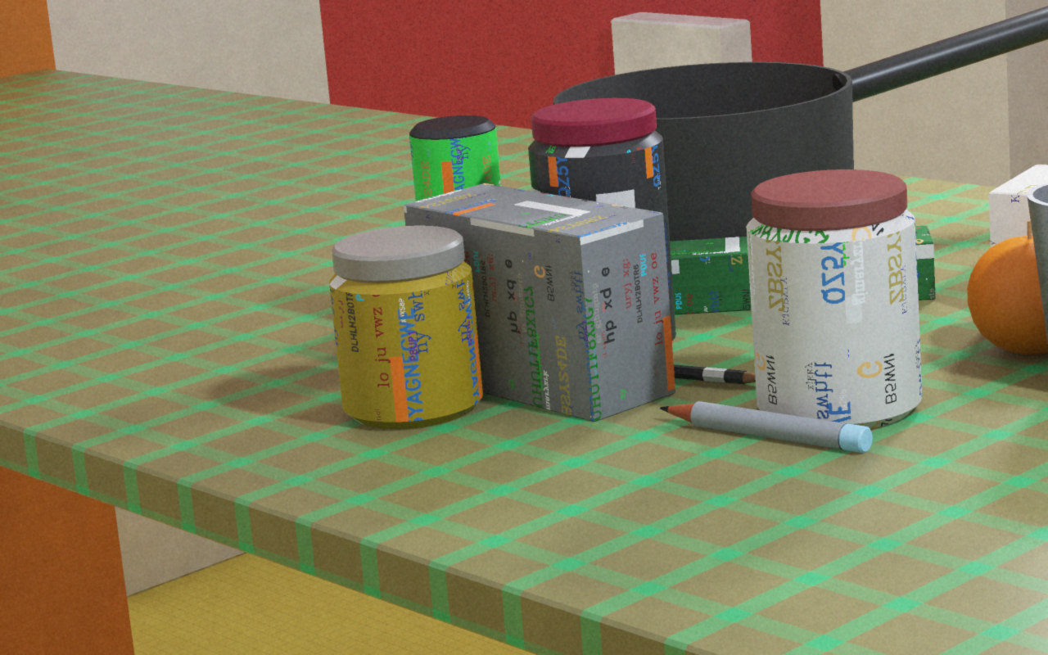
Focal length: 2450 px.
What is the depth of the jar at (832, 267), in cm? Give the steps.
True size ≈ 13.7 cm
Edges: (828, 170), (839, 421)
Size in the image = sqrt((839 - 828)^2 + (421 - 170)^2) = 251 px
Distance from the camera = focal length * true size / size in the image = 2450 * 13.7 / 251 = 133.7 cm
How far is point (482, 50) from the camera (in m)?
4.482
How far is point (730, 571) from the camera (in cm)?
110.9
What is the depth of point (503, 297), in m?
1.371
